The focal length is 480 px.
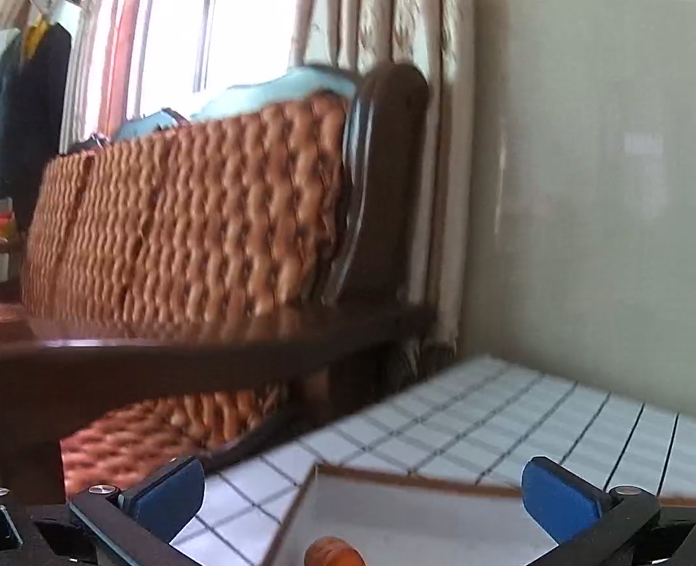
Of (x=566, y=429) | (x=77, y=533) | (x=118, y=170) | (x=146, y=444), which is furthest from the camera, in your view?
(x=118, y=170)

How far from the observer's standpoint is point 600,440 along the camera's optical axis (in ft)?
1.366

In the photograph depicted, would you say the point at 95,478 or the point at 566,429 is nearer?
the point at 566,429

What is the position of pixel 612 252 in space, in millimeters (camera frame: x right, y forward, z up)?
(341, 561, 48)

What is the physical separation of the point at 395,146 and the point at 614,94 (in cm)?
30.6

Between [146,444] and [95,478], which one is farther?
[146,444]

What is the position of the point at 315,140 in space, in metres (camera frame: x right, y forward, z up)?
(-0.045, 0.638, 0.194)

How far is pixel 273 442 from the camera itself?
532 millimetres

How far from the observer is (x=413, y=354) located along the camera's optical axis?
701 millimetres

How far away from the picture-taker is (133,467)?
1.841 ft

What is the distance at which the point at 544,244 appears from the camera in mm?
624

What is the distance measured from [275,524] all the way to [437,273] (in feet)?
1.546

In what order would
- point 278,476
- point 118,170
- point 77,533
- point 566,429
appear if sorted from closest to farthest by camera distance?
point 77,533 → point 278,476 → point 566,429 → point 118,170

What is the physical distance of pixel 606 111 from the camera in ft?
1.793

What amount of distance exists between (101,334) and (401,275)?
0.451 meters

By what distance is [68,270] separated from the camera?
1163mm

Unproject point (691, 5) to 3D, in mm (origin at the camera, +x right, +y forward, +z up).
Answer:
(440, 440, 388)

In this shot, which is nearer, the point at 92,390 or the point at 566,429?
the point at 92,390

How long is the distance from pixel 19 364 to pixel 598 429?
0.519 meters

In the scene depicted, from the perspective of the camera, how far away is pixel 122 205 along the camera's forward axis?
1010mm

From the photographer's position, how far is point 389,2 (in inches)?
26.43

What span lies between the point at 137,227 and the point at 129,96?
1049mm

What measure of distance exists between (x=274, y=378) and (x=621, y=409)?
39.7 centimetres
